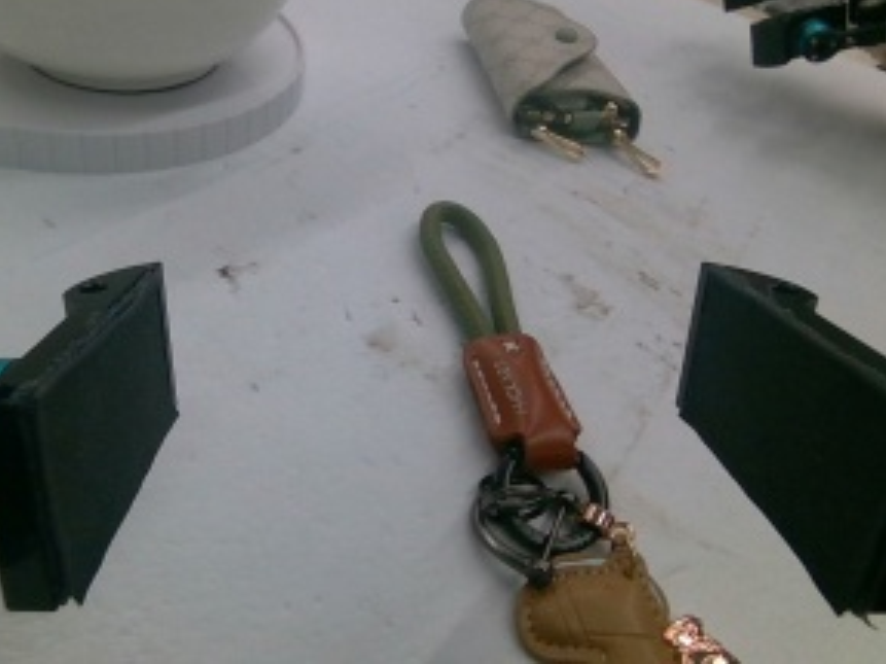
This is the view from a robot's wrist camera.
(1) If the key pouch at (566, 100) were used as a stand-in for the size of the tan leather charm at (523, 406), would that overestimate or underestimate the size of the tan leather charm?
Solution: Overestimate
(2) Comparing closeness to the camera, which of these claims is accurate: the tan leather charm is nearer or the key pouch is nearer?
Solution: The tan leather charm is nearer
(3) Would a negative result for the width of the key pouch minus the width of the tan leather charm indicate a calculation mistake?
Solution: Yes
